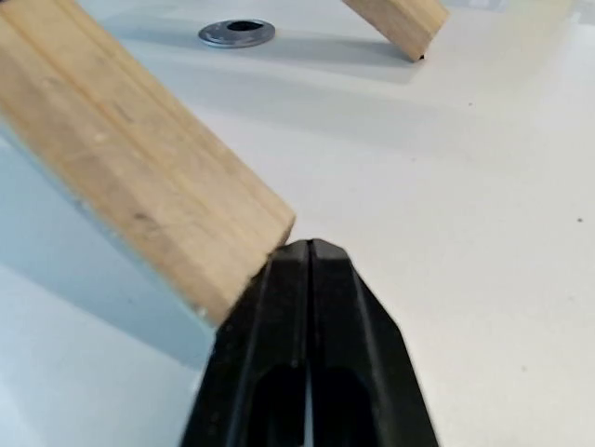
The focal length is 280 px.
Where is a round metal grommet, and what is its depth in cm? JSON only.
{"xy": [237, 34], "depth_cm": 22.6}
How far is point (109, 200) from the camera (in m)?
0.075
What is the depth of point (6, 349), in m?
0.080
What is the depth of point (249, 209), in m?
0.092
